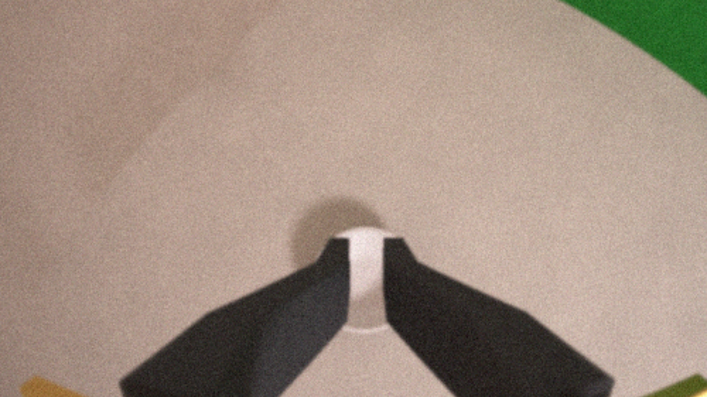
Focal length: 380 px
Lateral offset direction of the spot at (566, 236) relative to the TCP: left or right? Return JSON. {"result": "right"}
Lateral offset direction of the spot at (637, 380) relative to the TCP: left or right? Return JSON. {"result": "right"}
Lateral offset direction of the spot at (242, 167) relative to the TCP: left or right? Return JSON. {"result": "left"}
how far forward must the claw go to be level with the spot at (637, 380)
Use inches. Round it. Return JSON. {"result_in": 2}
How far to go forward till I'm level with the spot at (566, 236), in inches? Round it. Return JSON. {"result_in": 5}
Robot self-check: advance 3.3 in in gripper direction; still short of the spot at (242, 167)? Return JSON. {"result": true}
